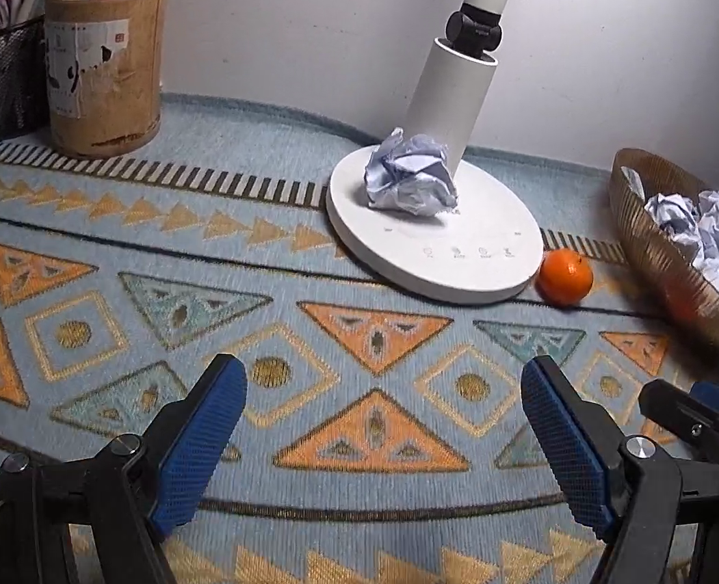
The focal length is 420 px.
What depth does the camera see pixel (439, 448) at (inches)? 7.1 inches
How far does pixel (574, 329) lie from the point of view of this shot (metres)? 0.251 metres
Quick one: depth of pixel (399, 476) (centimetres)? 16.8 centimetres
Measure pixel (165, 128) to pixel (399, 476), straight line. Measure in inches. 11.9 inches
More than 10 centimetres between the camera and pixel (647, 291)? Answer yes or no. Yes
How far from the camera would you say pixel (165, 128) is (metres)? 0.299 metres
